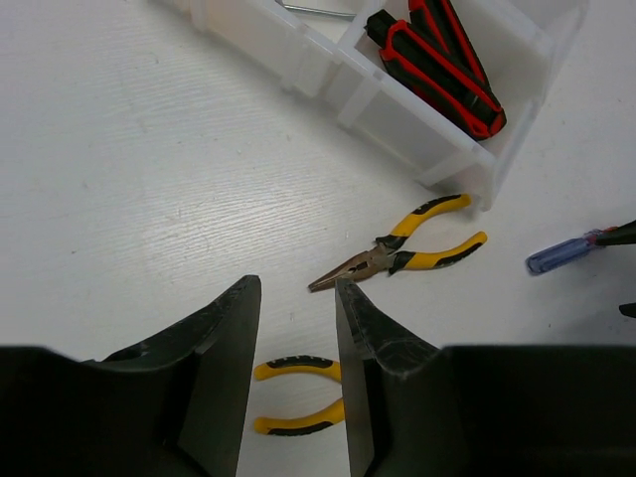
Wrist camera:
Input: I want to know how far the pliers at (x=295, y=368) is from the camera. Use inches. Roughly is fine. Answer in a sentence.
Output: The camera is separated from the pliers at (x=295, y=368) by 12 in.
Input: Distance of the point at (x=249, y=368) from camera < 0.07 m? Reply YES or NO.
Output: NO
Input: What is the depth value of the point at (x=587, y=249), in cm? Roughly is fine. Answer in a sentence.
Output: Measured from the camera, the point at (x=587, y=249) is 37 cm away.
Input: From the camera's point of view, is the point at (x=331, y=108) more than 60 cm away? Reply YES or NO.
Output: NO
